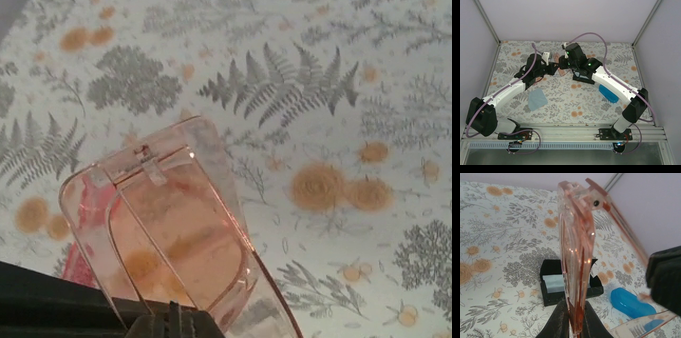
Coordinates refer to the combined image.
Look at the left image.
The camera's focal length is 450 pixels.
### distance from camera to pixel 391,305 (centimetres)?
~34.7 centimetres

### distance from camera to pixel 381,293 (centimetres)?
~35.2 centimetres

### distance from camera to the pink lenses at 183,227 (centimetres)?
~12.0 centimetres

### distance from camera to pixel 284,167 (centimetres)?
~41.6 centimetres

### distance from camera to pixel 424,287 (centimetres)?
~34.8 centimetres

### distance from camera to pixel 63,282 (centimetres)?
~13.0 centimetres

